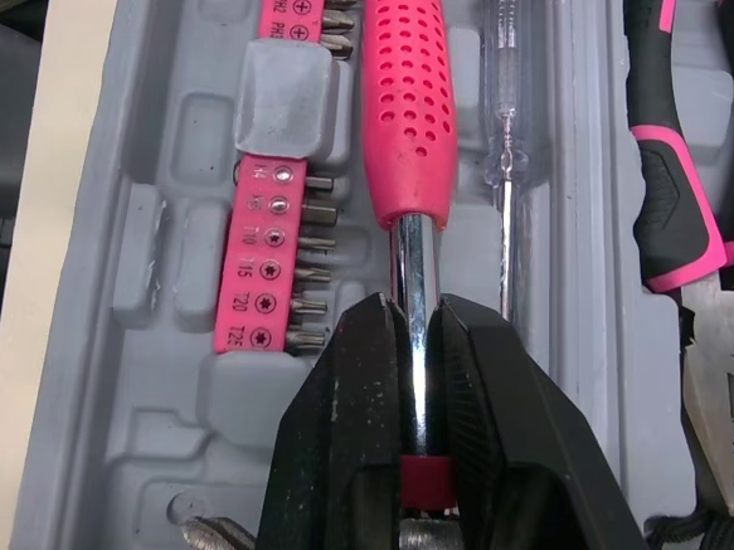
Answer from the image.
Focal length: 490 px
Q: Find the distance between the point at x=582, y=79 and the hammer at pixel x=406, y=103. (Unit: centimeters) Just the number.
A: 5.3
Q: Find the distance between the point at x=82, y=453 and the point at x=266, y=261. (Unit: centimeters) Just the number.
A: 5.5
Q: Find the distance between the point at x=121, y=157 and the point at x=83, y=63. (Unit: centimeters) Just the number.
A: 4.5
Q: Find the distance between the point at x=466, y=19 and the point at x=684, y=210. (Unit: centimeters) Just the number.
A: 7.8
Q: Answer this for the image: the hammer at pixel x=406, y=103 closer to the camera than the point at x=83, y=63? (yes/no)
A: Yes.
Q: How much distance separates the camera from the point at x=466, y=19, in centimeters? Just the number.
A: 13.6
